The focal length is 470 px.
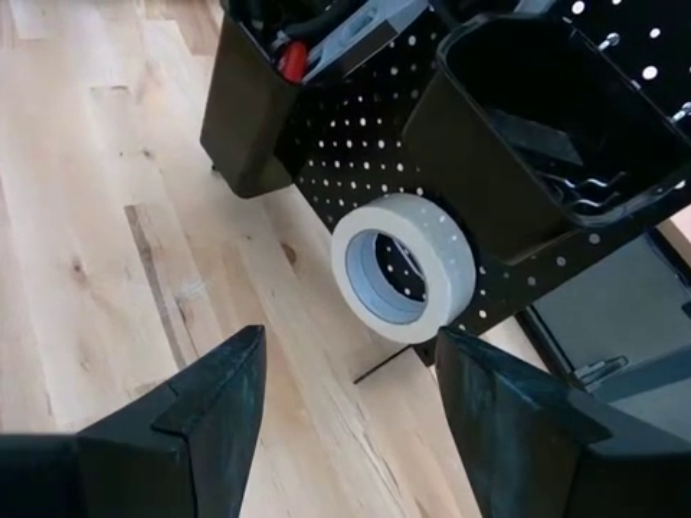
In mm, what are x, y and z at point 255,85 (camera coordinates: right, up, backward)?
(-64, 122, -324)

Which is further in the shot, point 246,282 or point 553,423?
point 246,282

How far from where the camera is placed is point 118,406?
327mm

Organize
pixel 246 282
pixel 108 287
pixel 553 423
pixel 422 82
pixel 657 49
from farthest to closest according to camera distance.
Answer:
pixel 246 282
pixel 108 287
pixel 422 82
pixel 657 49
pixel 553 423

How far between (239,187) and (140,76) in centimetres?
22.0

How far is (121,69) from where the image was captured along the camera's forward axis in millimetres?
494

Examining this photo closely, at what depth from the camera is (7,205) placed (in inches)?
14.48

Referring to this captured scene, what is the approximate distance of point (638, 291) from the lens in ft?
6.683

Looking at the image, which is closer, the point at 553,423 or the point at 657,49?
the point at 553,423

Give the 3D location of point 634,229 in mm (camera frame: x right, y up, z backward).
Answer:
(161, 17, -273)

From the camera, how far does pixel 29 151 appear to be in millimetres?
401

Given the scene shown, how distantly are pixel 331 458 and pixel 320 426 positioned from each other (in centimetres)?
2.6

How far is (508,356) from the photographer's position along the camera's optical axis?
90mm

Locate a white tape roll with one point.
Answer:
(405, 271)

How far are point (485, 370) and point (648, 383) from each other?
146.9 centimetres

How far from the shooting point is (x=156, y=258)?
0.398 meters

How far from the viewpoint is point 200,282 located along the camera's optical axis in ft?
1.322

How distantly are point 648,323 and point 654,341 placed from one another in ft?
0.282
